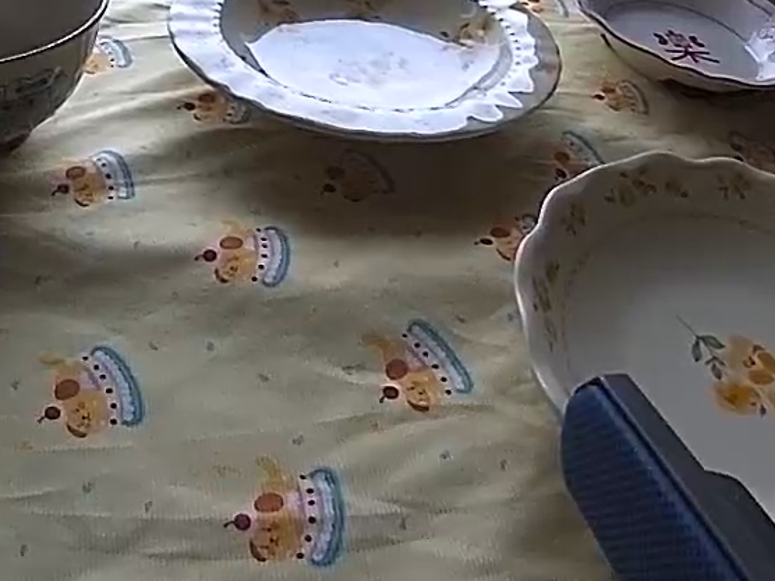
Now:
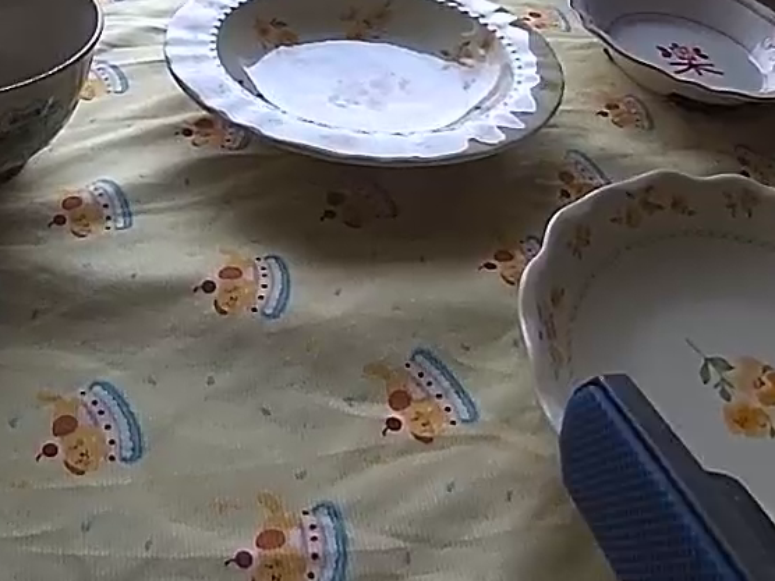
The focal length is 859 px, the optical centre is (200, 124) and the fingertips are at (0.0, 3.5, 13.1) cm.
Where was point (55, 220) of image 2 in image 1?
[58, 189]
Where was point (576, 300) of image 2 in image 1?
[570, 275]
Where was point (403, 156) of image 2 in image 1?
[402, 133]
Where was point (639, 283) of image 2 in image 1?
[633, 261]
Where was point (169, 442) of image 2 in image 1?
[169, 406]
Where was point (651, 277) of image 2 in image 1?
[645, 256]
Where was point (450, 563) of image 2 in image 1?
[446, 529]
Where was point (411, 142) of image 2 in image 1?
[410, 119]
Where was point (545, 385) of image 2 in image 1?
[539, 357]
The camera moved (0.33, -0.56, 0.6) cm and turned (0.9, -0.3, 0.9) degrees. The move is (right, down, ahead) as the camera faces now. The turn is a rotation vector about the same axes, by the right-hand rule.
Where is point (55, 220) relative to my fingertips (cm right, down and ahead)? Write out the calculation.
Match in image 1: (58, 189)
Lens distortion: small
With the camera's turn undone = (58, 189) rotated by (-0.9, 0.3, -0.9) degrees = (64, 205)
Parallax in y = 205 - 220 = -15 px
Pixels from centre = 205 - 124 = 81 px
Depth = (focal length * move down - pixels from centre * move ahead) / parallax = (859 * (-0.56) - 81 * 0.6) / (-15) = (-481.04 - 48.6) / (-15) = -529.64 / (-15) = 35.3 cm
Right of the camera: about -6.1 cm
Down from the camera: about 4.0 cm
Offset = (right, down, depth) - fingertips = (-6.1, 4.0, 35.3) - (0.0, 3.5, 13.1) = (-6.1, 0.5, 22.2) cm
If I closed now, would that point be between the fingertips? no
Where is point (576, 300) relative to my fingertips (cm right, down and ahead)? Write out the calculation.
Match in image 1: (570, 275)
Lens distortion: too large to triangulate
Estimated depth: about 30.1 cm
Right of the camera: about 14.4 cm
Down from the camera: about 6.7 cm
Offset = (right, down, depth) - fingertips = (14.4, 6.7, 30.1) - (0.0, 3.5, 13.1) = (14.4, 3.2, 17.0) cm
If I closed now, would that point be between the fingertips? no
